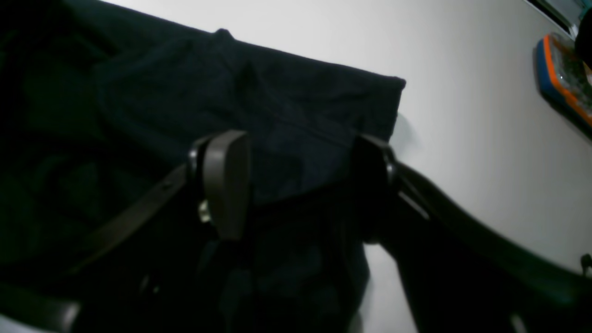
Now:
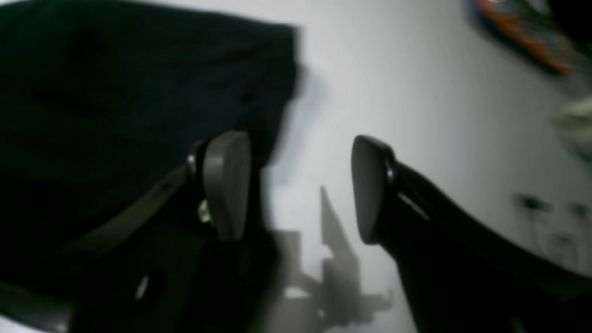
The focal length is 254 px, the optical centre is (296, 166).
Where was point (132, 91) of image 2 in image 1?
[270, 115]
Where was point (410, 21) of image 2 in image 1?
[484, 88]
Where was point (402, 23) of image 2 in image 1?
[476, 89]
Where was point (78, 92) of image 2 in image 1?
[234, 110]
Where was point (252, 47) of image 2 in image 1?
[365, 92]
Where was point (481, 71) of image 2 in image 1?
[551, 138]
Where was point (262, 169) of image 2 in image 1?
hidden
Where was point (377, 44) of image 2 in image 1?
[456, 103]
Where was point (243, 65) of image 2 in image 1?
[356, 106]
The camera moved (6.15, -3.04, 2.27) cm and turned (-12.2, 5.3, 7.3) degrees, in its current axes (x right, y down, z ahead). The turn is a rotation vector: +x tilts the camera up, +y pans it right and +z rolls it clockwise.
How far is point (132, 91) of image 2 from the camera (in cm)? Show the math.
Same point in image 1: (270, 115)
Lens distortion: small
Without the rotation = (270, 115) rotated by (12.2, -5.3, -7.3) degrees = (233, 60)
Disparity in x = 233 - 132 = 101 px
Pixels from centre = 233 - 296 = -63 px
Depth = (focal length · move right - pixels from centre · move ahead) / disparity = (254 · 6.15 - (-63) · 2.27) / 101 = (1562.1 - (-143.01)) / 101 = 1705.11 / 101 = 16.9 cm
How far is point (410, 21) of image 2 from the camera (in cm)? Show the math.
Same point in image 1: (484, 88)
Lens distortion: small
Without the rotation = (484, 88) rotated by (12.2, -5.3, -7.3) degrees = (452, 7)
Disparity in x = 452 - 410 = 42 px
Pixels from centre = 452 - 296 = 156 px
Depth = (focal length · move right - pixels from centre · move ahead) / disparity = (254 · 6.15 - 156 · 2.27) / 42 = (1562.1 - 354.12) / 42 = 1207.98 / 42 = 28.8 cm
